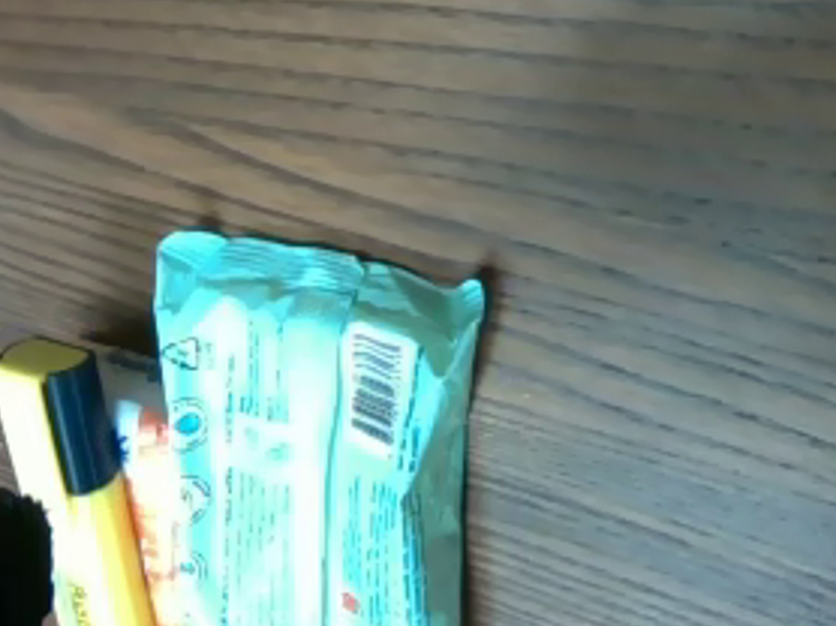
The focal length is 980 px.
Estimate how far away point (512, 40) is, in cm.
19.7
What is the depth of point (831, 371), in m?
0.196
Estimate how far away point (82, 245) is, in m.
0.256
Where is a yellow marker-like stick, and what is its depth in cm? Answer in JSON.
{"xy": [43, 374], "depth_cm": 22.0}
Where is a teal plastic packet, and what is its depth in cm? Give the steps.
Position in the image: (320, 344)
Edge pixels: (182, 474), (461, 492)
Size in the image = sqrt((461 - 182)^2 + (492 - 474)^2) = 280 px
True size ≈ 6.6 cm
Distance = focal length * true size / size in the image = 980 * 6.6 / 280 = 23.1 cm
